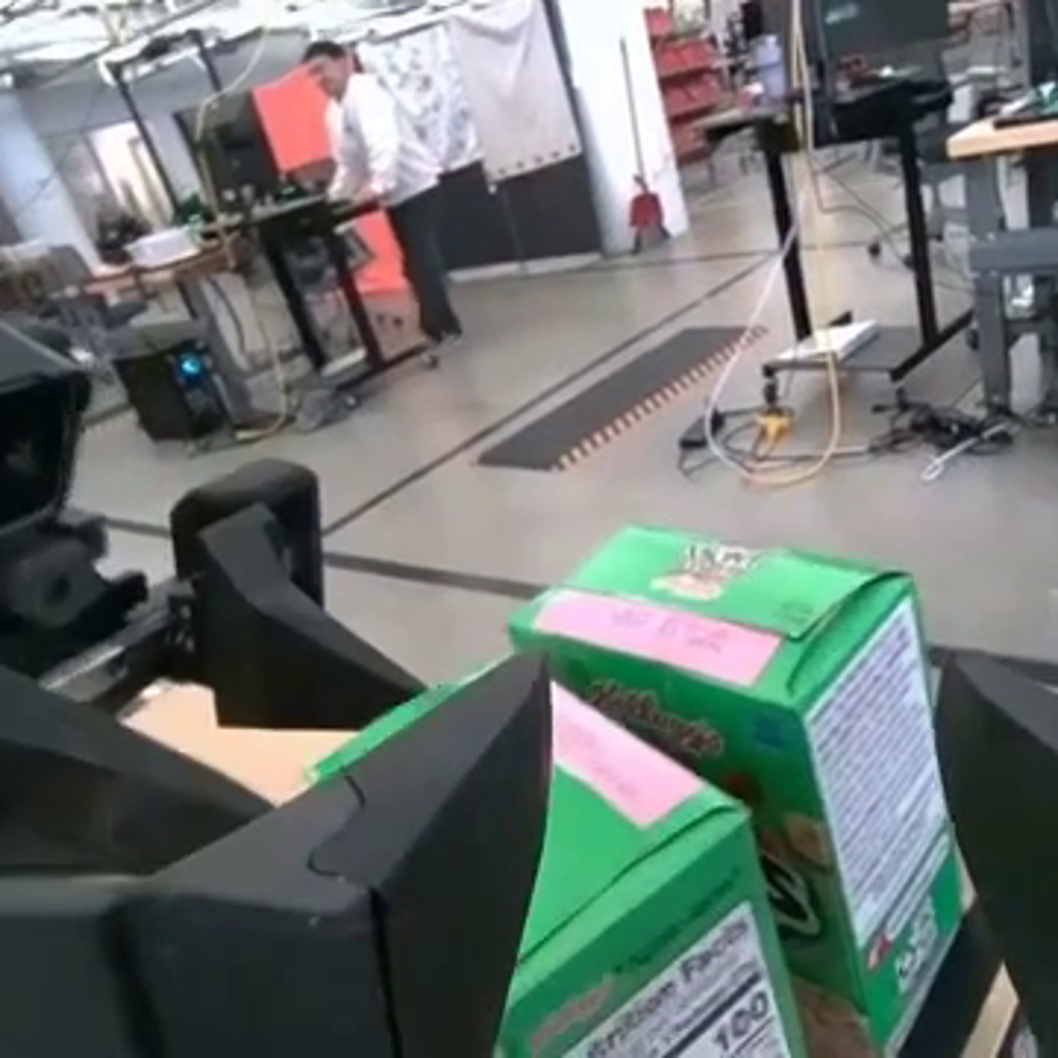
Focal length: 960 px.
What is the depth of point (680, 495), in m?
2.919
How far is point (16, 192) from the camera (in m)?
4.808
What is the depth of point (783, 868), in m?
0.177
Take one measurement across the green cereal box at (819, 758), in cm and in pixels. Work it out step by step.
Real size ≈ 11.0 cm
Edge pixels: (654, 530), (950, 940)
Size in the image = √((950 − 654)² + (940 − 530)²) = 506 px
